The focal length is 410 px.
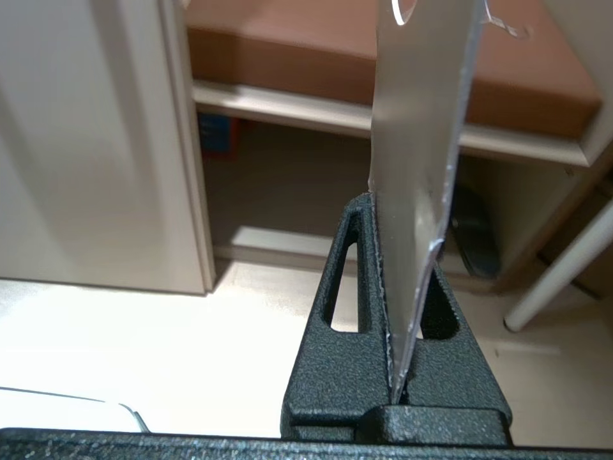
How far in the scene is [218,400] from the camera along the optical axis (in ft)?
2.568

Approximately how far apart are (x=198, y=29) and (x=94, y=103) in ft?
0.624

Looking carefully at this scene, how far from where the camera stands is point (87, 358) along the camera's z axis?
0.808m

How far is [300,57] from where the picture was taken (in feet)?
2.090

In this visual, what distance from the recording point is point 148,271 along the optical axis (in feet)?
2.793

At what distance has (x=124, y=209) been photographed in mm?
714

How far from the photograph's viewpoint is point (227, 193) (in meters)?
1.021

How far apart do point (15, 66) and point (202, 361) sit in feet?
1.872

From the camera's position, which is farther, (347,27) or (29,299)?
(29,299)

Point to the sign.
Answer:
(417,147)

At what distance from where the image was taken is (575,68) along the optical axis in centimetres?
67.3

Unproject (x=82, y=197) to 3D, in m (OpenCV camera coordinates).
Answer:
(-0.365, -0.053, 0.696)

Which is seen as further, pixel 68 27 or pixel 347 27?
pixel 347 27

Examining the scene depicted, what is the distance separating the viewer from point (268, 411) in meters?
0.776

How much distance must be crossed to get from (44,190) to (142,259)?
20.9 cm

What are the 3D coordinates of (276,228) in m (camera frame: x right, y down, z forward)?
(-0.070, -0.003, 0.977)

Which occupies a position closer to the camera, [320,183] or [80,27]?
[80,27]

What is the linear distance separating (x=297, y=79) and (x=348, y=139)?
526mm
